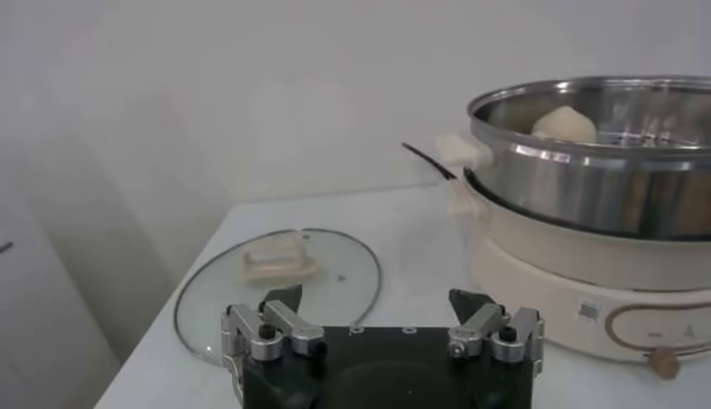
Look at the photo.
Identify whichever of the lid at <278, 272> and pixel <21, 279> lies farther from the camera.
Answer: pixel <21, 279>
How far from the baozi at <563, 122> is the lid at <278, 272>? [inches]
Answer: 15.8 inches
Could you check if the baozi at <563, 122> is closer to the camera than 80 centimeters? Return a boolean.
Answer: true
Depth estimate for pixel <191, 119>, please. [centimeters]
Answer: 67.6 centimeters
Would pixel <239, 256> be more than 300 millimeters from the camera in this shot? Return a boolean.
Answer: true
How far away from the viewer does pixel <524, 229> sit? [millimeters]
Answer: 341 millimeters
